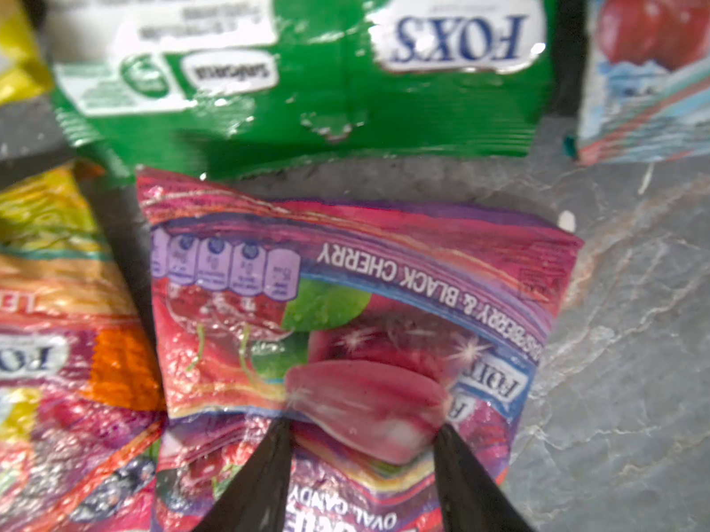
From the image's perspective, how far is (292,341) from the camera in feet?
0.26

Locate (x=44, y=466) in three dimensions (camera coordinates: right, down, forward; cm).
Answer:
(-9.0, 5.4, 8.9)

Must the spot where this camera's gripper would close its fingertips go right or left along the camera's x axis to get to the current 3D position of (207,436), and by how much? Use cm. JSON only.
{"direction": "left", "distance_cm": 4.6}

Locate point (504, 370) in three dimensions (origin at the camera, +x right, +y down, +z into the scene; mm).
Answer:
(44, 29, 86)

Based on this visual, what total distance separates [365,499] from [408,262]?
0.230ft

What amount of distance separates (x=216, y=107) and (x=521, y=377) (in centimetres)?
11.3

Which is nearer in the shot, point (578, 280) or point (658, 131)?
point (658, 131)

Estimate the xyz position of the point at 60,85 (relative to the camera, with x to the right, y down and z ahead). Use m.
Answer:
(-0.075, -0.043, 0.078)

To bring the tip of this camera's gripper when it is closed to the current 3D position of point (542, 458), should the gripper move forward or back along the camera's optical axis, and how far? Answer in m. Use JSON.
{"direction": "forward", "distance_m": 0.038}

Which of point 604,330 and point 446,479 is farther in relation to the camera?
point 604,330

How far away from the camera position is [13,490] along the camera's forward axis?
0.289ft

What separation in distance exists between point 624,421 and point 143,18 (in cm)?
21.3

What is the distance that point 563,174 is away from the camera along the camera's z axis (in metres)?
0.10

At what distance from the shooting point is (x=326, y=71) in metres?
0.08

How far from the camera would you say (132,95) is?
0.08m

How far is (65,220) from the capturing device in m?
0.08

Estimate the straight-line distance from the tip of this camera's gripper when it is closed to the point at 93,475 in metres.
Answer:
0.08

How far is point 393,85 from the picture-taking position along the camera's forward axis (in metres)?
0.08

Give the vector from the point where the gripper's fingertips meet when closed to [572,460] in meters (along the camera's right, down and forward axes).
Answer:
(0.098, 0.033, 0.039)

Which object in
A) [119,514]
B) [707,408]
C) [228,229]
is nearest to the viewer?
[228,229]

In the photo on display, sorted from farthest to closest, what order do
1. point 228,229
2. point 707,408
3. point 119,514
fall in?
point 707,408 → point 119,514 → point 228,229

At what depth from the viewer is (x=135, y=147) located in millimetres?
89

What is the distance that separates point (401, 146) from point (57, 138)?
108 mm

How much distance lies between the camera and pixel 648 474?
136mm

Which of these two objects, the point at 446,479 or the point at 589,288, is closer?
the point at 446,479

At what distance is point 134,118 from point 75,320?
5.5cm

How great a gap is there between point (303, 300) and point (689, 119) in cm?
11.4
